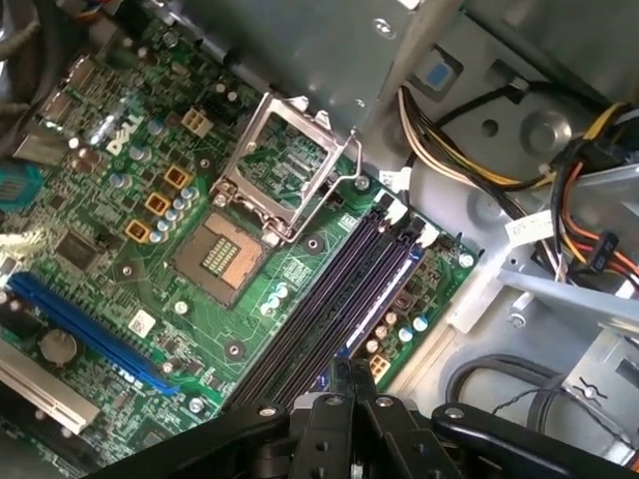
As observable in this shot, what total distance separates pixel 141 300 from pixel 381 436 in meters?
0.178

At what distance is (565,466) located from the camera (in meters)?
0.081

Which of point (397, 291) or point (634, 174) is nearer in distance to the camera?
point (634, 174)

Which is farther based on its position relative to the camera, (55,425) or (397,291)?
(55,425)

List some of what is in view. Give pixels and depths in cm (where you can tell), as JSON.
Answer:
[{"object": "open processor socket", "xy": [269, 178], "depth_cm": 22.7}, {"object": "ram", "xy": [390, 281]}]

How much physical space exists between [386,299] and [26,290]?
0.193 m

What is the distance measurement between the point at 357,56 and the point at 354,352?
5.42 inches

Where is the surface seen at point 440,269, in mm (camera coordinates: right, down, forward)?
(68, 17, 227)

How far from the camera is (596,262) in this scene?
199 millimetres

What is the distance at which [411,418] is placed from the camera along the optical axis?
0.105 m

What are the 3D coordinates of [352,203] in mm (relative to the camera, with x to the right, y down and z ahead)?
(18, -20, 227)

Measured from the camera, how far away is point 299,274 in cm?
22.9

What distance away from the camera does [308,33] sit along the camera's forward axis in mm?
133

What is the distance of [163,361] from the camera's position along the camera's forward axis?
230mm

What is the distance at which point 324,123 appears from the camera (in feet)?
0.650

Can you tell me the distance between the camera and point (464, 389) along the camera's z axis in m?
0.244

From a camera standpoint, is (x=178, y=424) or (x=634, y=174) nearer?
(x=634, y=174)

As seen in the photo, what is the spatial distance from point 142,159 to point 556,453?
22.1cm
